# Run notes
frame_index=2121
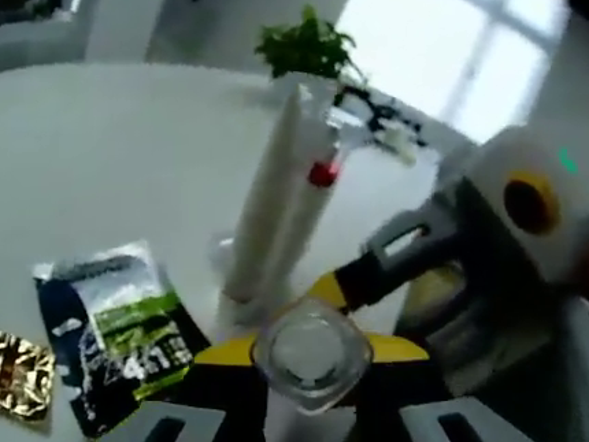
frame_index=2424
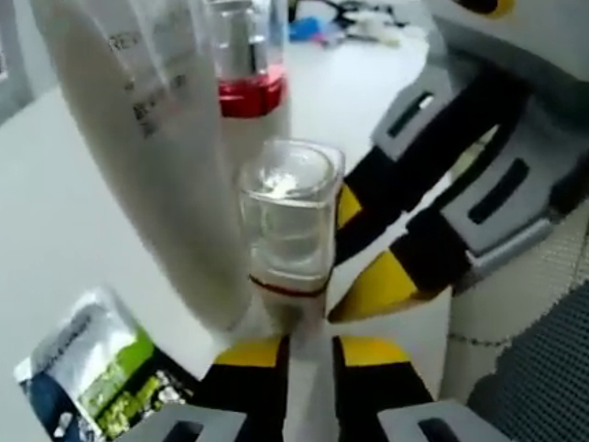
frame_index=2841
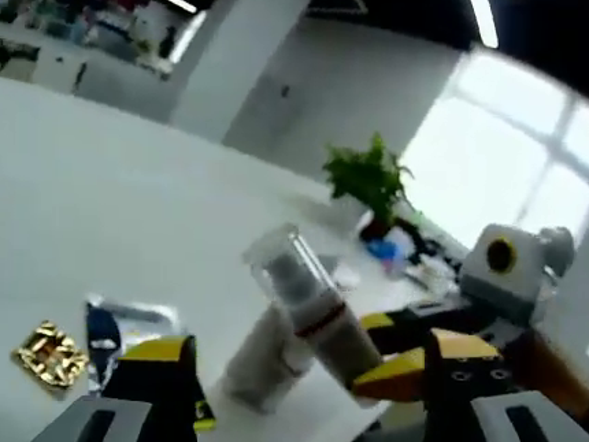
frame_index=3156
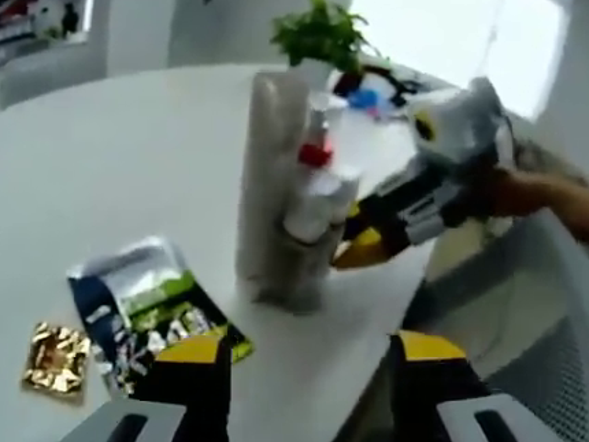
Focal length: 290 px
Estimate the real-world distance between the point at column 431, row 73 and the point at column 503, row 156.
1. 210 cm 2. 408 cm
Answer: 1
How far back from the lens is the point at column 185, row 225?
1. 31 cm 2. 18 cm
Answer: 1
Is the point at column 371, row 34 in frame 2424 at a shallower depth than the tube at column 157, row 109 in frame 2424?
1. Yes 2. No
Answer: 2
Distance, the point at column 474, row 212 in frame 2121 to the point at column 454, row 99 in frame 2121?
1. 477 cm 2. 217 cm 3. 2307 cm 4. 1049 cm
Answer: 2
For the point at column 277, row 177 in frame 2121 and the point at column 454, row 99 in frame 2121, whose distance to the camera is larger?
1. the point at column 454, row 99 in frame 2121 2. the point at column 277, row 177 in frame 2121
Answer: 1
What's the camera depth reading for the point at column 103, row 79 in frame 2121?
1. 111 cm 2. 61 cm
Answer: 2
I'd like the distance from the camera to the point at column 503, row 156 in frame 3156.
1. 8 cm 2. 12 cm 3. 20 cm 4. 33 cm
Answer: 3
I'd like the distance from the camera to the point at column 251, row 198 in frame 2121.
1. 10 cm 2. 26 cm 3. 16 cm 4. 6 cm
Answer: 3
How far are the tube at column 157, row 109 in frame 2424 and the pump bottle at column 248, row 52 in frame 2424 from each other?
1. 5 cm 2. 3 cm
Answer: 1
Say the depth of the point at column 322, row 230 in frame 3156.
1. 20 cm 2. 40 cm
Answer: 1
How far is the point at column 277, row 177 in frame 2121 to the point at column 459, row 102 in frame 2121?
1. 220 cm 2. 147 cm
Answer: 1
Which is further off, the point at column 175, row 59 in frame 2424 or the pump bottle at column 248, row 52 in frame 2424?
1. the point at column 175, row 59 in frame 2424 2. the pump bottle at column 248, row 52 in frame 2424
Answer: 2
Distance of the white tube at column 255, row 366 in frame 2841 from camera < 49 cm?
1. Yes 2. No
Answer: 1
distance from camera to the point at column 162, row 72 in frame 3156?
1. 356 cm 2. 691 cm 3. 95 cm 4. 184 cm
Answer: 3
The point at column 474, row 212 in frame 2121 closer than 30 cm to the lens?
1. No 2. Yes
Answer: 2
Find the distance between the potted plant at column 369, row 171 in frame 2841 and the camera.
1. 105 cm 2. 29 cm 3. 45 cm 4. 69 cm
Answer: 1
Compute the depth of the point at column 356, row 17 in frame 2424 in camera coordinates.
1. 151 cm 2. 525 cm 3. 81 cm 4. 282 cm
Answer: 3
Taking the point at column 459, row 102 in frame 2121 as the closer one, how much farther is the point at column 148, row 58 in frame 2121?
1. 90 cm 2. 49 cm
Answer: 1
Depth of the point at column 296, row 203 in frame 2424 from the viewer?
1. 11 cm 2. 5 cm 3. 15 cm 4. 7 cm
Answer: 4
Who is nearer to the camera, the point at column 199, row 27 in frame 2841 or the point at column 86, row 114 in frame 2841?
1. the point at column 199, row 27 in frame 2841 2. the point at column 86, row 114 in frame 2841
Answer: 2
